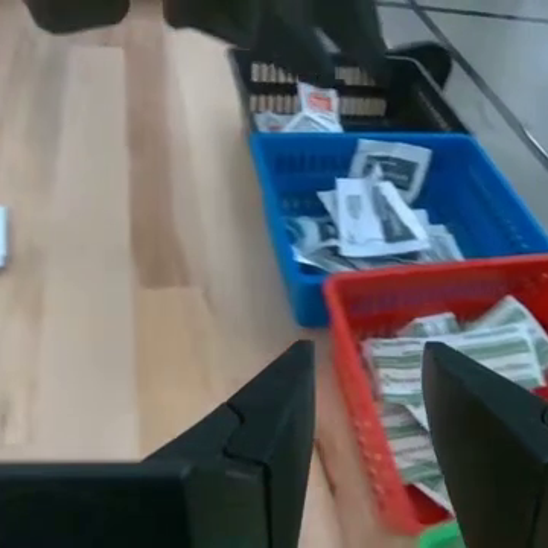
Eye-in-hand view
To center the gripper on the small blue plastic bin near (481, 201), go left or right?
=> right
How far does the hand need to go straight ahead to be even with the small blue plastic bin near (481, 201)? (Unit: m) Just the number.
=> 0.217
